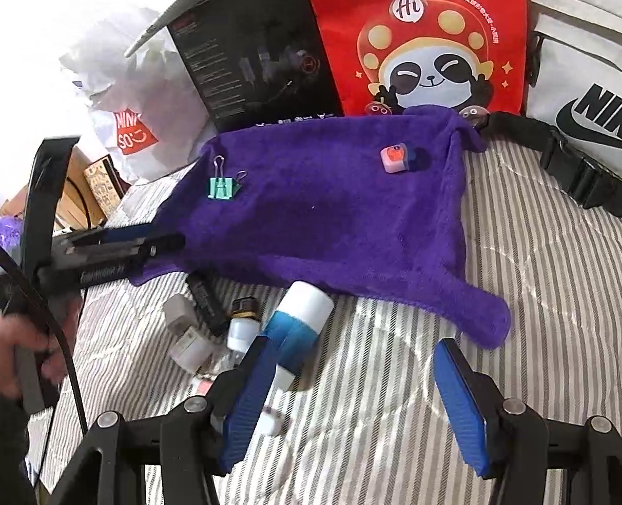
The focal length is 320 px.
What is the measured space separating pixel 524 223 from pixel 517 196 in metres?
0.036

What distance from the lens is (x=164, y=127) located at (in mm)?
418

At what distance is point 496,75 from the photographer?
265 millimetres

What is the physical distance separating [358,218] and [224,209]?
0.557 feet

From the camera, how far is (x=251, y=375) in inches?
3.70

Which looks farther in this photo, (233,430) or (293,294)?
(293,294)

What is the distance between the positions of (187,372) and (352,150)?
0.956 feet

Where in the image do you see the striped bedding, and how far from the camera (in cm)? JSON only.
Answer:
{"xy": [580, 325], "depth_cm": 16.0}

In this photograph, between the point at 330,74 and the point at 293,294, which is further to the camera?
the point at 330,74

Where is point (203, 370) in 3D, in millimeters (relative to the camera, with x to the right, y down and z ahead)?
(-95, 99, 247)

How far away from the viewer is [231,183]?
366 mm

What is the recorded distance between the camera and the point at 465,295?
0.177 metres

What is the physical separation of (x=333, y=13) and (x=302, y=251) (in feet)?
0.862

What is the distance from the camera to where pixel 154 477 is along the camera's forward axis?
0.638 feet

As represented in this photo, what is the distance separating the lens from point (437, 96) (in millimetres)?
309

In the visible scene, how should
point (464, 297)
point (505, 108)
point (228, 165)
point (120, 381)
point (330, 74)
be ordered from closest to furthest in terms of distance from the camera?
point (464, 297) < point (120, 381) < point (505, 108) < point (330, 74) < point (228, 165)

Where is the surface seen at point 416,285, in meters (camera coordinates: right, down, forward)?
(0.067, 0.021, 0.193)

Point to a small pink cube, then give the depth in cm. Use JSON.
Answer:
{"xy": [393, 158], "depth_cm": 29.6}

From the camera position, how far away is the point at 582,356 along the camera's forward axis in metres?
0.147
